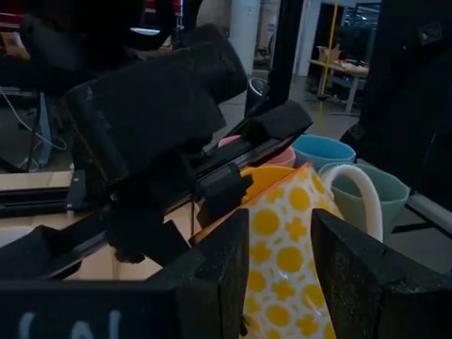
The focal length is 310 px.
By my estimate, the yellow dotted mug @ (285, 312) is 154 millimeters from the camera.
The planar move that aligns the end effector with the yellow dotted mug @ (285, 312) is 4 millimeters to the right and 64 millimeters down.
